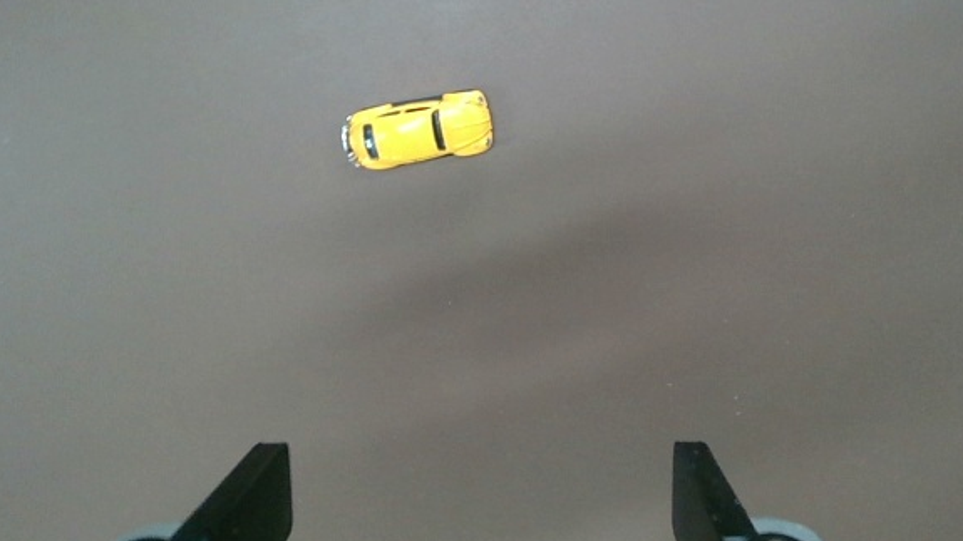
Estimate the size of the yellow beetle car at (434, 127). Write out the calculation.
Actual size: about 11.4 cm
Edges: (341, 142), (490, 119)
Size in pixels = sqrt((490 - 341)^2 + (142 - 119)^2) = 151 px
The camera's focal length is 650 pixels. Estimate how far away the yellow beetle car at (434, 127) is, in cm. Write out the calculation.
Distance from the camera = focal length * actual size / size in pixels = 650 * 11.4 / 151 = 49.1 cm
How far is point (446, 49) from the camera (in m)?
0.487
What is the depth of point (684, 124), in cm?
50.8
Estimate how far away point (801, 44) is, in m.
0.499
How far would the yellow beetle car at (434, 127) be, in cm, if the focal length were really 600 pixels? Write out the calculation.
Distance from the camera = focal length * actual size / size in pixels = 600 * 11.4 / 151 = 45.3 cm
